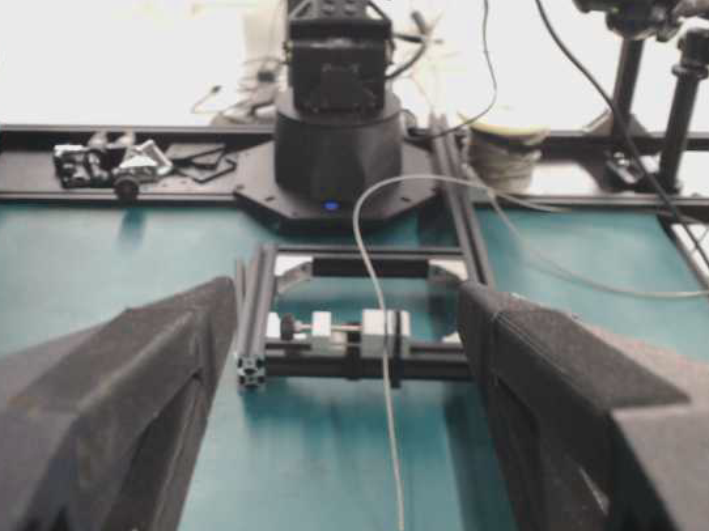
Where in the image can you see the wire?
(387, 396)

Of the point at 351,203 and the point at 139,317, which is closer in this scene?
the point at 139,317

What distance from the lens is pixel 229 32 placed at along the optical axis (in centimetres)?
133.3

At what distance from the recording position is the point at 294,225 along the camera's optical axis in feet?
2.488

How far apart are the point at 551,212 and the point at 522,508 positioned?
71.8cm

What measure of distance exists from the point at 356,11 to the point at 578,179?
306 millimetres

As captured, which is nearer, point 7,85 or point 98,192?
point 98,192

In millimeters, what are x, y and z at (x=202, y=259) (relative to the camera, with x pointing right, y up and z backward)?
(-133, 5, -724)

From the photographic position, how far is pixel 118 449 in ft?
0.370

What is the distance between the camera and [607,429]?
0.092m

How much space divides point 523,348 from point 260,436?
435 millimetres

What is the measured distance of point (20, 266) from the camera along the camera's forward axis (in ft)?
2.310

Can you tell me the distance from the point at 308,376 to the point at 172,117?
0.550m

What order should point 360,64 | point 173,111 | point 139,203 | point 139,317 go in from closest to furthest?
point 139,317 → point 360,64 → point 139,203 → point 173,111

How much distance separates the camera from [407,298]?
2.228 feet

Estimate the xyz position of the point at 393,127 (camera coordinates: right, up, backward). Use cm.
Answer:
(3.6, 12.9, -77.8)

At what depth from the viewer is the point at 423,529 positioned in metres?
0.478

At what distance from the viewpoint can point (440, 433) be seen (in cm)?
54.7
